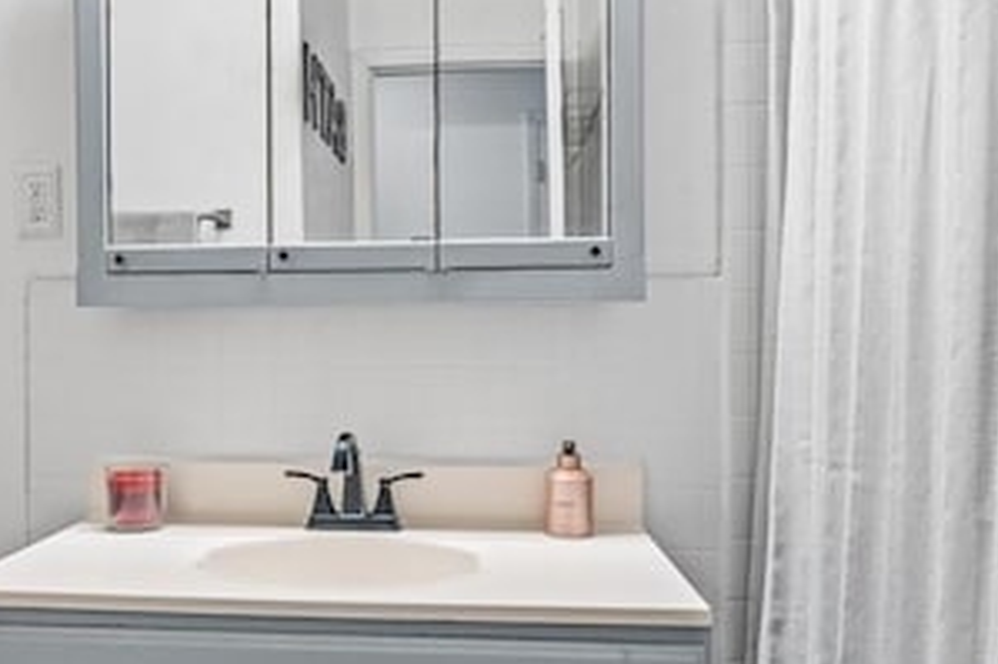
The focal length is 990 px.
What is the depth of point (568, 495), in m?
1.52
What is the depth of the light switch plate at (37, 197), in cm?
167.8
